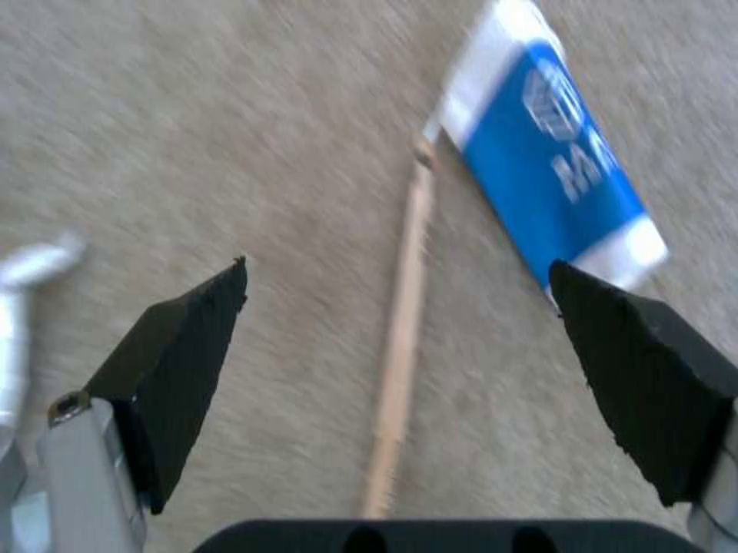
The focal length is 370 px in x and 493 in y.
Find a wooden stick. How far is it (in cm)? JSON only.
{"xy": [400, 350], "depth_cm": 21.1}
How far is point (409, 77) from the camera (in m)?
0.259
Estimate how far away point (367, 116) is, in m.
0.249
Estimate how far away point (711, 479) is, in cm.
7.1
